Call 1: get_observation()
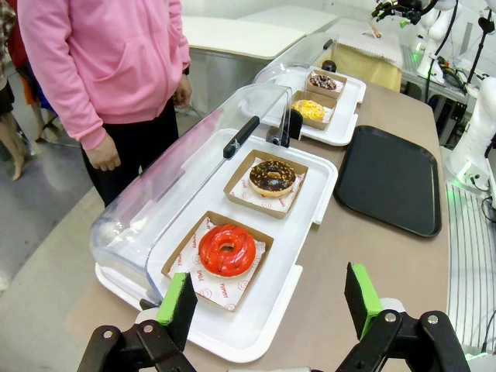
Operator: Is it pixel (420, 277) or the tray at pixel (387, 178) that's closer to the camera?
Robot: pixel (420, 277)
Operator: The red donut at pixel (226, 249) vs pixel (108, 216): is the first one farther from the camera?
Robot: yes
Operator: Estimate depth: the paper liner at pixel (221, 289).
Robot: 42.6 cm
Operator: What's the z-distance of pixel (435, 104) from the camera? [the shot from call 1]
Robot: 178.2 cm
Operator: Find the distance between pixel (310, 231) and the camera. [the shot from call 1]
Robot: 51.4 cm
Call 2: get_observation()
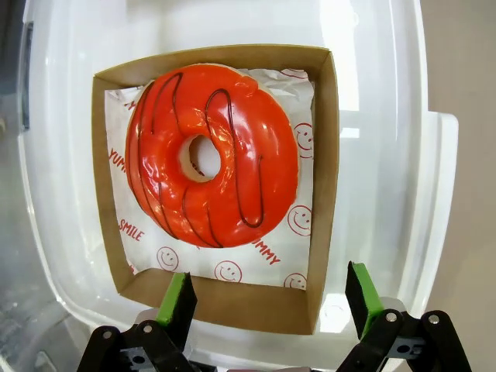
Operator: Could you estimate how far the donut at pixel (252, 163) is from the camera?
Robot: 12.1 cm
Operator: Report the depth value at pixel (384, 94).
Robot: 12.7 cm
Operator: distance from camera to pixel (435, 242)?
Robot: 11.5 cm
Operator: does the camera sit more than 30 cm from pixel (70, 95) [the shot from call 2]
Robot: no
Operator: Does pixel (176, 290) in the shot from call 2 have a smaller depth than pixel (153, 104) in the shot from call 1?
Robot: yes
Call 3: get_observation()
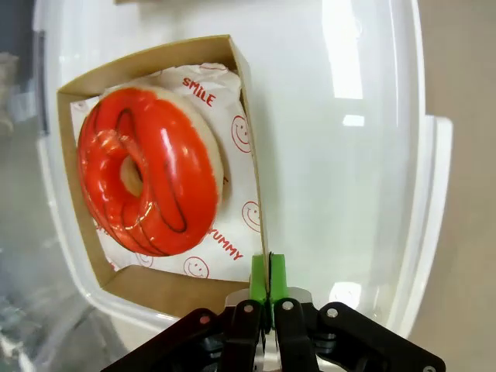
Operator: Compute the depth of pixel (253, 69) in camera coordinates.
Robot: 15.7 cm
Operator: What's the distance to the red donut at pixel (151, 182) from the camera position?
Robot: 13.1 cm
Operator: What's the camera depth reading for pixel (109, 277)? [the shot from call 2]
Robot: 21.4 cm
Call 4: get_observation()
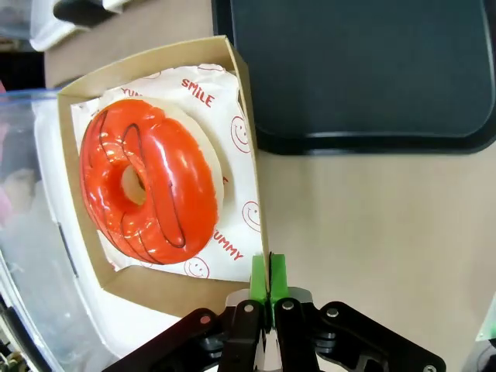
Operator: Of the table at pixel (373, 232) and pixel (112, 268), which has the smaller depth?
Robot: pixel (112, 268)
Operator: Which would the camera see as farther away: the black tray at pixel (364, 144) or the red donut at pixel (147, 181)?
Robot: the black tray
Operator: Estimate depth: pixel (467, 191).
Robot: 20.2 cm
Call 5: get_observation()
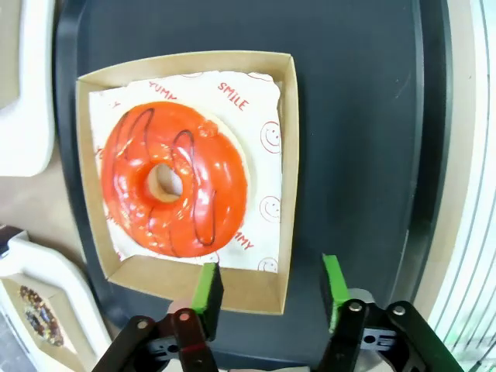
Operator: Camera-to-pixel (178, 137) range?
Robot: 13.3 cm
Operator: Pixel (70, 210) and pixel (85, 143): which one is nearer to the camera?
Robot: pixel (85, 143)
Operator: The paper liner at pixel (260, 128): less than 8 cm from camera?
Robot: no
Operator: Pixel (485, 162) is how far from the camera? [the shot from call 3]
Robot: 13.4 cm
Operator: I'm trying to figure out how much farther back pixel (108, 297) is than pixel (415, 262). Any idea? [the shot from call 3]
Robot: 10.5 cm
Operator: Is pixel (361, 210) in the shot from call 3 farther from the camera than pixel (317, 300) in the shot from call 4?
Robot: no
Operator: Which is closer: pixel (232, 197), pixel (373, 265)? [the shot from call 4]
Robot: pixel (232, 197)
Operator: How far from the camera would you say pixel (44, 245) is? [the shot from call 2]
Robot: 20.7 cm
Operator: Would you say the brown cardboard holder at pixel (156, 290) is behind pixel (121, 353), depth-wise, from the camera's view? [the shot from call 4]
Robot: no
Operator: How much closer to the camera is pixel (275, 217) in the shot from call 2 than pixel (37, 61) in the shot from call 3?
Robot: 4.8 cm
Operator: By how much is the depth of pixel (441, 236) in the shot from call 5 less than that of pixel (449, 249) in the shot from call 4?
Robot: 7.1 cm
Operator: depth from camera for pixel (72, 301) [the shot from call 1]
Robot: 115.3 cm
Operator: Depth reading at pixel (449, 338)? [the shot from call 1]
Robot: 7.1 cm
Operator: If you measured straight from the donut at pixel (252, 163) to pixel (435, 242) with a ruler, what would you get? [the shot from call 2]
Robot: 9.7 cm
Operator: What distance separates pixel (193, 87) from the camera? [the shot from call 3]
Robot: 13.5 cm
